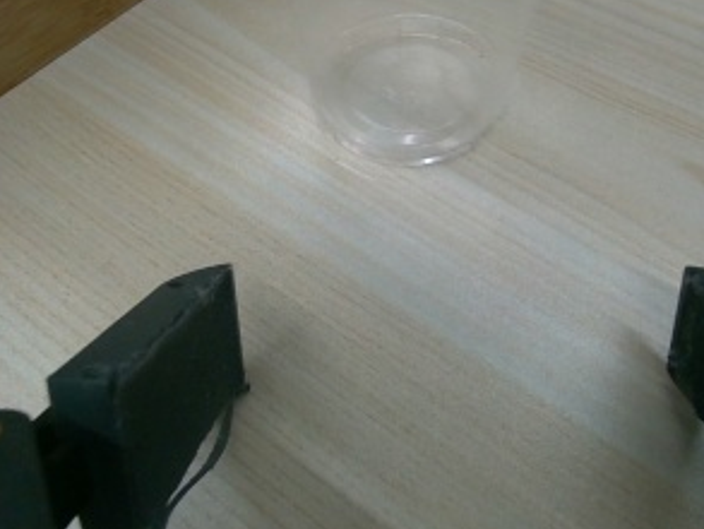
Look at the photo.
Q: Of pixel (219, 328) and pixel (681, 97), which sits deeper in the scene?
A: Pixel (681, 97), by depth.
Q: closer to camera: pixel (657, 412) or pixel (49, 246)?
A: Pixel (657, 412) is in front.
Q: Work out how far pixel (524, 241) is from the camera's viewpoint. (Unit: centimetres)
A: Its depth is about 11.1 cm.
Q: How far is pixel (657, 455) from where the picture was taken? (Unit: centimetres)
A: Somewhere near 8.8 cm.
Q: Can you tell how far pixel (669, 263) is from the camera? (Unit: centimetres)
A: I'd say 10.5 cm.
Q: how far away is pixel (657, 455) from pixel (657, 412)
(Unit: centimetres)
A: Around 0.8 cm.
